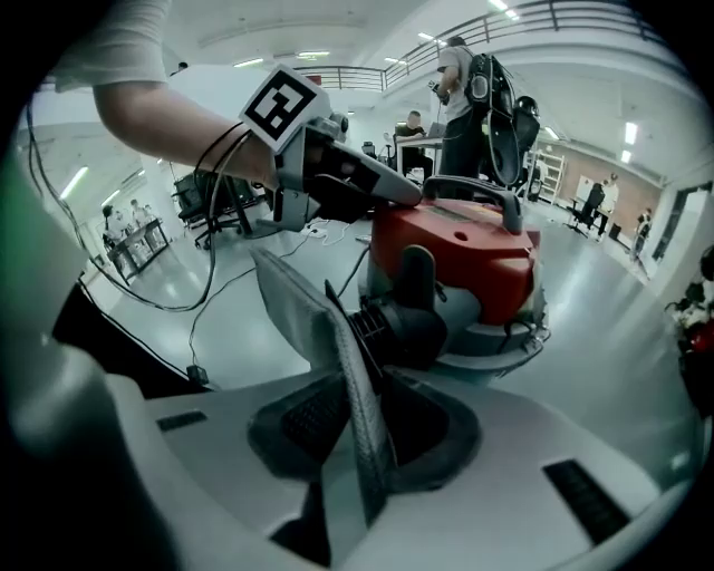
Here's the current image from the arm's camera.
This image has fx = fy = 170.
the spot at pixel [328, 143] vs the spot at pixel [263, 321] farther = The spot at pixel [263, 321]
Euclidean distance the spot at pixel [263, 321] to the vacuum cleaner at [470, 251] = 752 mm
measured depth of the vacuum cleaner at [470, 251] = 125 mm
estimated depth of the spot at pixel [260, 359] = 519 mm
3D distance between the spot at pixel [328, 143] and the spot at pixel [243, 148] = 108 mm
